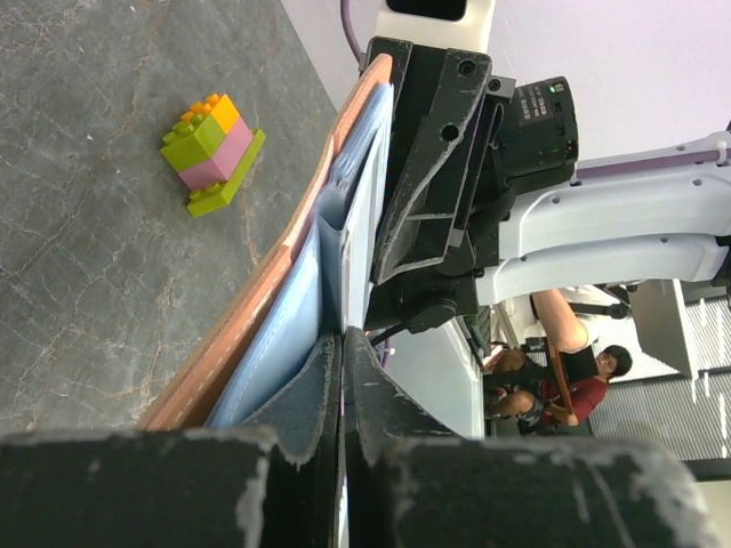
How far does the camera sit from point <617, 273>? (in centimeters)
about 42.0 centimeters
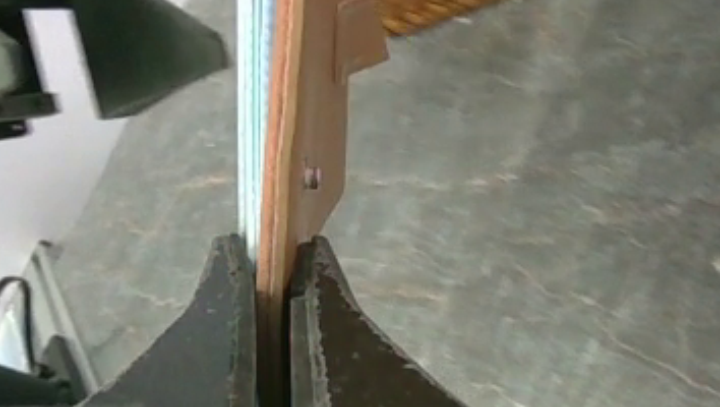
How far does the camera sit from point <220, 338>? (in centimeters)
about 9.7 centimeters
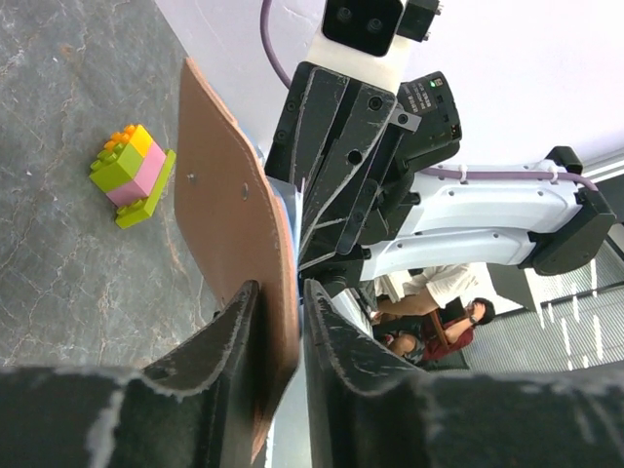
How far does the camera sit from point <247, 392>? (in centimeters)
about 8.6 centimeters
